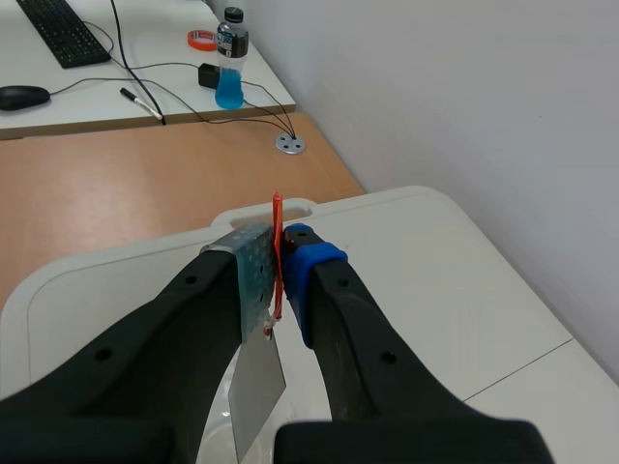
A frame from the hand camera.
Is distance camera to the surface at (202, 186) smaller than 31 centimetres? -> No
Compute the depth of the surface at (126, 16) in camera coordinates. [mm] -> 1108 millimetres
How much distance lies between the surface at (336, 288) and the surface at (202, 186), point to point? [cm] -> 72.4 centimetres
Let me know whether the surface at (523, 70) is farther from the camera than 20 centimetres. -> Yes
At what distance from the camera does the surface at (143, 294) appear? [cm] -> 37.2 centimetres
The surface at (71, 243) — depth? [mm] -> 621 millimetres
